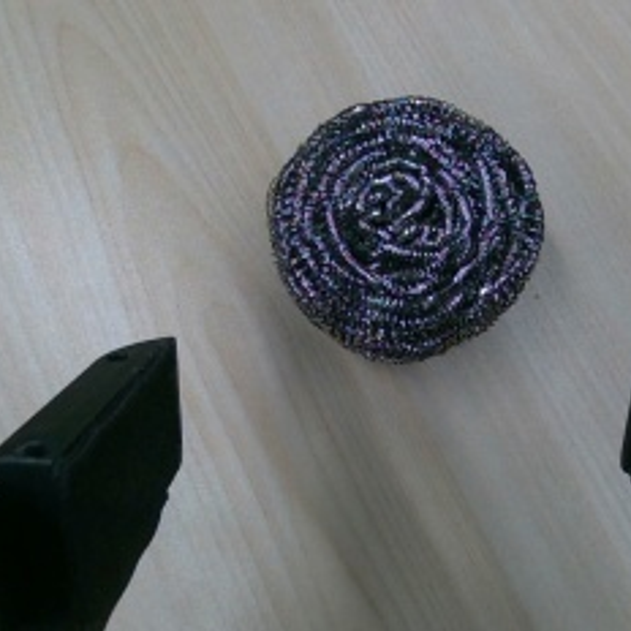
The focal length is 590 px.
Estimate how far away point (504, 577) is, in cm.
14.8
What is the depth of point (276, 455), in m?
0.15
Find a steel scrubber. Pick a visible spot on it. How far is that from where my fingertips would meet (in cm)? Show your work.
Where the fingertips would meet: at (391, 360), depth ≈ 11.2 cm
Steel scrubber: at (403, 227), depth ≈ 12.1 cm
Forward = object depth − fingertip depth = 12.1 − 11.2 = 0.9 cm
Right of the fingertips ≈ 0.3 cm
Down from the fingertips ≈ -2.7 cm
Straight-line distance = √(forward² + right² + down²) = √(0.9² + 0.3² + (-2.7)²) = 2.9 cm
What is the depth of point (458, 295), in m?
0.12
